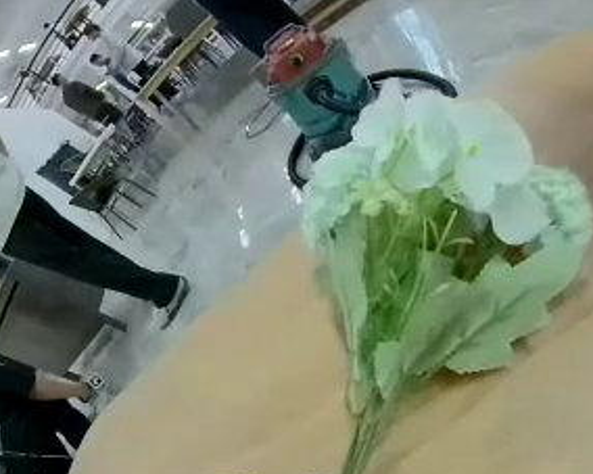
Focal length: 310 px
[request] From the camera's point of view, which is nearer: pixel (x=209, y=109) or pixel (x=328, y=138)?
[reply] pixel (x=328, y=138)
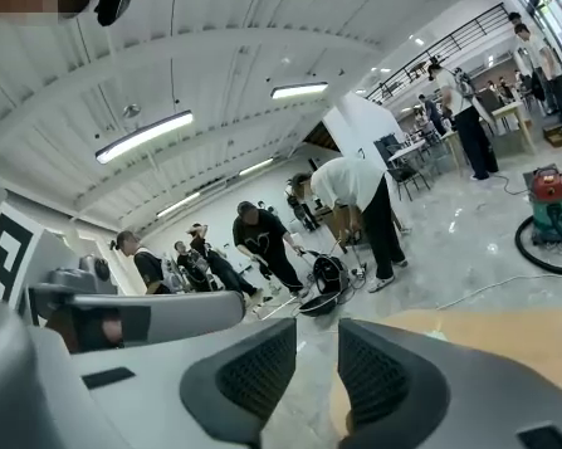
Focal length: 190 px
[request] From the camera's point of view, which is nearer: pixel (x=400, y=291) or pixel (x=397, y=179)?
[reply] pixel (x=400, y=291)
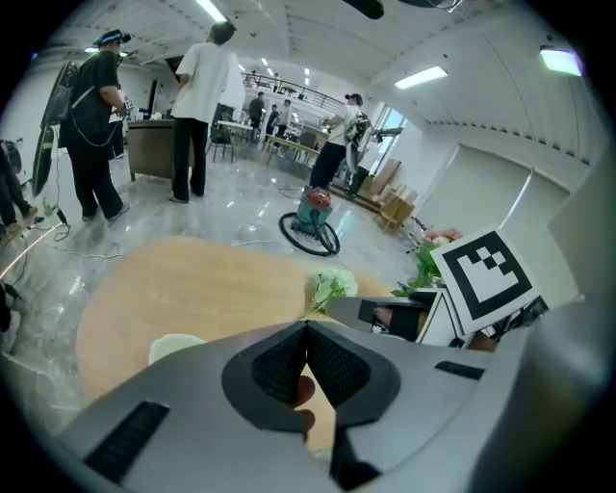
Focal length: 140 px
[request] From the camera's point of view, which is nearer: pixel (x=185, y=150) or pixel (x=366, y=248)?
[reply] pixel (x=185, y=150)
